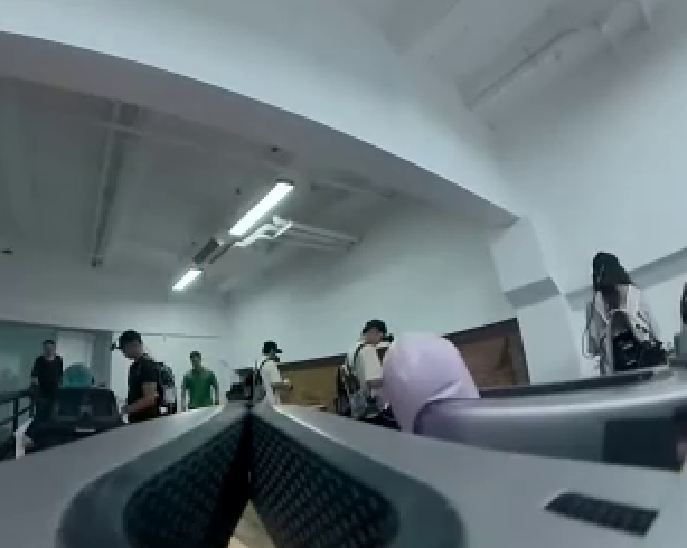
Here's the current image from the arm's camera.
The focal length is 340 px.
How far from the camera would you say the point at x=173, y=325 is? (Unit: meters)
It's 5.80 metres away.
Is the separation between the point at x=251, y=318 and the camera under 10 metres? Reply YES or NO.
YES
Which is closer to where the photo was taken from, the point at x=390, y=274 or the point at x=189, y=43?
It's the point at x=189, y=43.
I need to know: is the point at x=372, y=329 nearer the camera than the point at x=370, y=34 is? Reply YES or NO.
NO
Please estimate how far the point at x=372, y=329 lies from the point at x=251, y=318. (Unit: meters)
About 3.50 metres apart.
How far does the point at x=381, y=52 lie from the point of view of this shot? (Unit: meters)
Close to 2.03 metres.
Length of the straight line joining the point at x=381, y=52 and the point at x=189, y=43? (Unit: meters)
Best guess: 1.47 metres.
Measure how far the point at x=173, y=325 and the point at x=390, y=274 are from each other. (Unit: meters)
Straight line: 4.28 metres.
